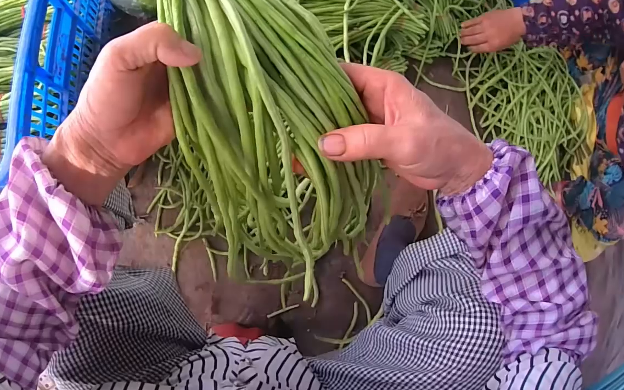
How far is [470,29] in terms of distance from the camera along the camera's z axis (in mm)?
621

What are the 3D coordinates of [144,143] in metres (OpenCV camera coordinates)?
(-0.104, -0.032, 0.190)

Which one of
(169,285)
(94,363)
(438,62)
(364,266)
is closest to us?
(94,363)

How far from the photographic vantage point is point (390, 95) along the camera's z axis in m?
0.215

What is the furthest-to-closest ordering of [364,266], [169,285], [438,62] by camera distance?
[438,62] > [364,266] > [169,285]

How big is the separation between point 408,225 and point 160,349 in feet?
1.443

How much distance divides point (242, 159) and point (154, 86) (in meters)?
0.078

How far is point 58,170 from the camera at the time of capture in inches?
6.49

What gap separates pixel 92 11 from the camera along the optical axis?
0.429 metres

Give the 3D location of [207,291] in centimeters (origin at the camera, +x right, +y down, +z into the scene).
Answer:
(-19.2, 18.9, 60.8)

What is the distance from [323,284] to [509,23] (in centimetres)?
66.9

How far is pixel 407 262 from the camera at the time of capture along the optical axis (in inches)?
16.58

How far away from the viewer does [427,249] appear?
39.9 cm

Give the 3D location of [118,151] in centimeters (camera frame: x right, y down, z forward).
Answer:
(-11.9, -2.6, 18.3)

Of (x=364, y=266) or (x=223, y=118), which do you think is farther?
(x=364, y=266)

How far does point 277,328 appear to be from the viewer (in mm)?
636

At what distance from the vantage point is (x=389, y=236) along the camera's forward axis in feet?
1.982

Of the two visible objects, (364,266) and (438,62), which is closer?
(364,266)

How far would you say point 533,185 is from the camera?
0.204m

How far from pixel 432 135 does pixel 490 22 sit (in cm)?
57.2

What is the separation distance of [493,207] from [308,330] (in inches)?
20.57

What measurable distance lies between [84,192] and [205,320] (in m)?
0.500

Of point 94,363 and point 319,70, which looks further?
point 94,363
